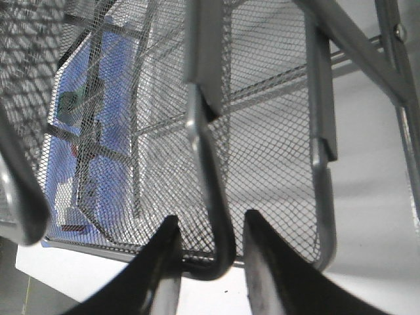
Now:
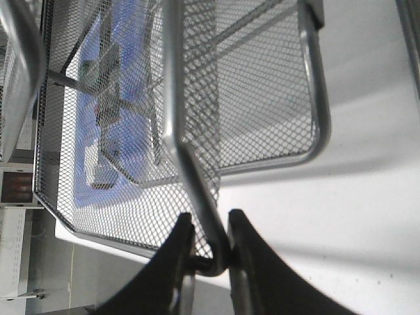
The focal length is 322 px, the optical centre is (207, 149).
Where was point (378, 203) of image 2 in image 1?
out of view
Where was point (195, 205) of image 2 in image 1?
moved
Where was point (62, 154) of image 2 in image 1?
hidden
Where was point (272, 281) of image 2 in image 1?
on the gripper
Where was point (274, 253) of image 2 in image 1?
on the gripper
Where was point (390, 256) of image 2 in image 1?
out of view
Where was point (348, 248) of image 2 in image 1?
out of view
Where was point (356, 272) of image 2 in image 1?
out of view
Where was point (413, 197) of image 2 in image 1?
out of view
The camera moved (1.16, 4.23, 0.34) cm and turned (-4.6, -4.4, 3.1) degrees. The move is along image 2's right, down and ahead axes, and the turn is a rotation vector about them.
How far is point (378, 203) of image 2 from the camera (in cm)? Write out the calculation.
Same point in image 1: out of view, so can't triangulate
Depth by eye ~ 16.3 cm
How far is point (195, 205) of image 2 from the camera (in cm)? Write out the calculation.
Same point in image 1: it moved, so can't triangulate
Depth by eye ~ 9.0 cm
